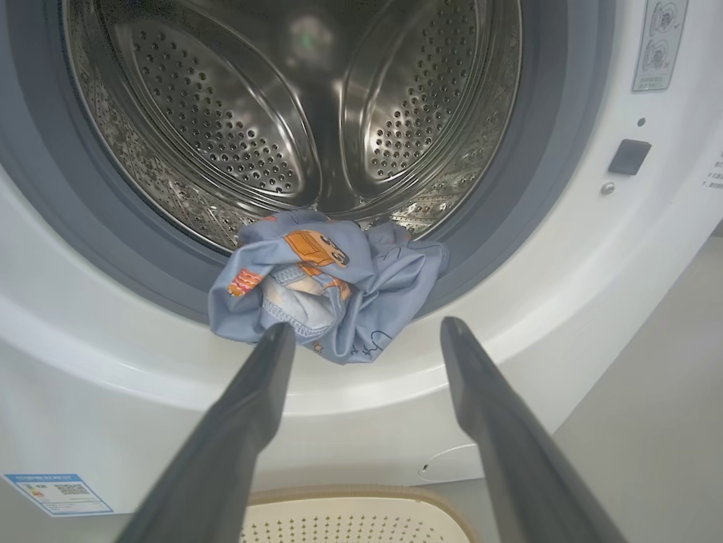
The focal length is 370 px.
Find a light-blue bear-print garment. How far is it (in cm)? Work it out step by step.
Location: (337, 280)
Opposite edges: (229, 262), (421, 305)
Apparent size = sqrt((421 - 229)**2 + (305 - 262)**2) = 197 px
True size ~ 12.9 cm
Depth = focal length * true size / apparent size = 370 * 12.9 / 197 = 24.2 cm
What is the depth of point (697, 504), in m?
0.497
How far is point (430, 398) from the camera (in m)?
0.336
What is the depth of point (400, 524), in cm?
36.8
